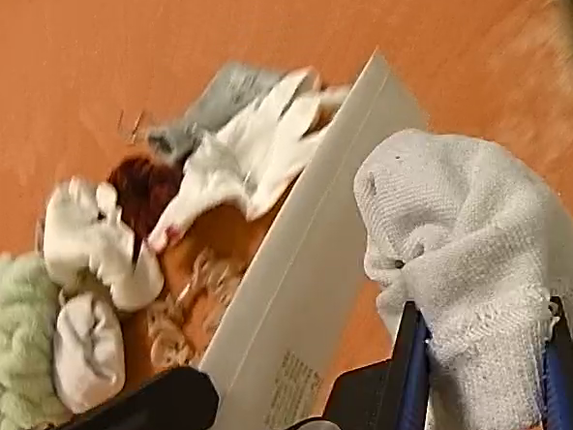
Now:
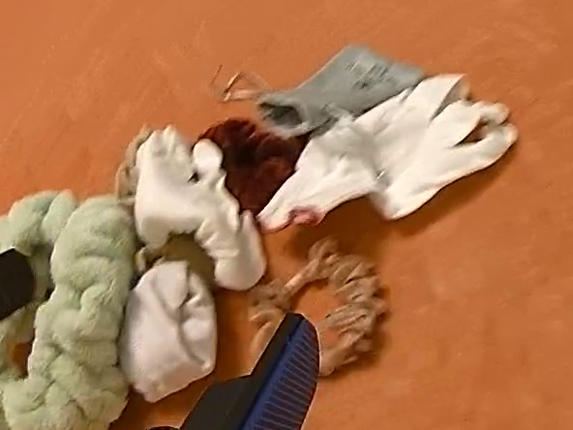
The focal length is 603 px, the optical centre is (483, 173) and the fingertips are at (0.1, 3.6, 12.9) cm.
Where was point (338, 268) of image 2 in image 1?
[211, 274]
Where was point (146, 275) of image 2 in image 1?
[62, 311]
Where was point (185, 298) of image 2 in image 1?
[92, 326]
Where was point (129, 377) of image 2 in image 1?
[63, 401]
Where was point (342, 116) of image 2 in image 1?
[203, 136]
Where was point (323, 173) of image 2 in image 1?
[199, 190]
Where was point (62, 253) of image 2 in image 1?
out of view
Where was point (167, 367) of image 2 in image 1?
[83, 388]
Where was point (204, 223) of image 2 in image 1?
[91, 257]
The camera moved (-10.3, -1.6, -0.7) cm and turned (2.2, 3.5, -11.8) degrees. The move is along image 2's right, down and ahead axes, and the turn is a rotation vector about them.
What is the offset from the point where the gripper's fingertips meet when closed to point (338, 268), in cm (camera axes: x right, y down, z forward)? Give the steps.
Match in image 1: (211, 274)
Lens distortion: too large to triangulate
Depth ≈ 30.4 cm
Right of the camera ≈ -7.6 cm
Down from the camera ≈ 4.9 cm
Offset = (right, down, depth) - fingertips = (-7.6, 4.9, 30.4) - (0.1, 3.6, 12.9) = (-7.7, 1.3, 17.5) cm
Between the fingers? no
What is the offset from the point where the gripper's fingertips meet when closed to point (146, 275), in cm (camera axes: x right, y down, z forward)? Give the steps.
Match in image 1: (62, 311)
Lens distortion: too large to triangulate
Depth ≈ 27.1 cm
Right of the camera ≈ -17.3 cm
Down from the camera ≈ 5.2 cm
Offset = (right, down, depth) - fingertips = (-17.3, 5.2, 27.1) - (0.1, 3.6, 12.9) = (-17.4, 1.6, 14.2) cm
Between the fingers? no
